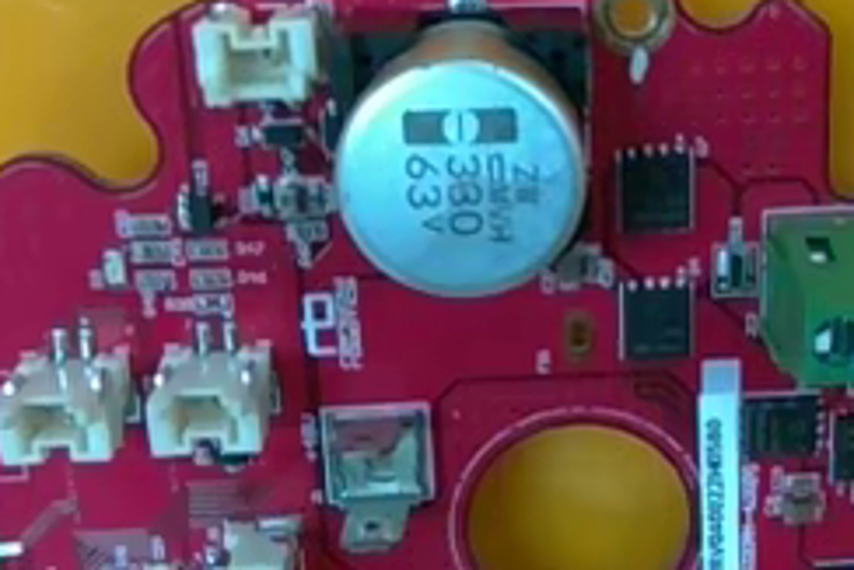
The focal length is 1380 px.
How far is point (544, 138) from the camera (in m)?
0.087
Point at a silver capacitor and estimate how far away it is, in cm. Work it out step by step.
Location: (460, 162)
Edge pixels: (371, 263), (552, 82)
Span in pixels = sqrt((552 - 371)^2 + (263 - 82)^2) = 256 px
Real span ≈ 1.6 cm
Distance from the camera = focal length * real span / span in pixels = 1380 * 1.6 / 256 = 8.6 cm
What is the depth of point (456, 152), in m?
0.086
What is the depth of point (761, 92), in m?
0.105
